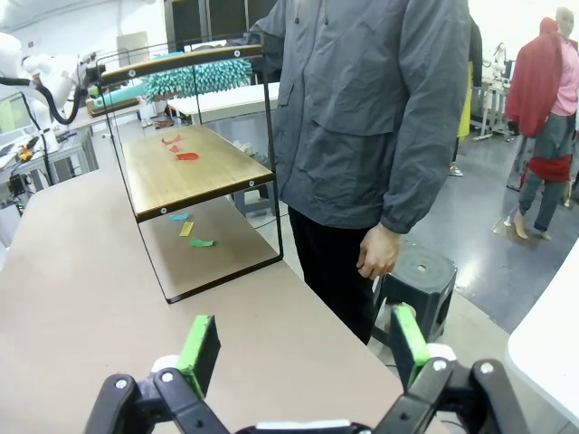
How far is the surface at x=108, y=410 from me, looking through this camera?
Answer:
3.0 in.
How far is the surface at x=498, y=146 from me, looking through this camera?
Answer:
131.5 in.
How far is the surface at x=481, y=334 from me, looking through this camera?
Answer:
48.9 in.
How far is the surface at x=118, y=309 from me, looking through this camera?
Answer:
18.3 in.
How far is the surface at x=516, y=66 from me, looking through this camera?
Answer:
58.5 in.
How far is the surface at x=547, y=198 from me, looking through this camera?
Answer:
64.2 in.
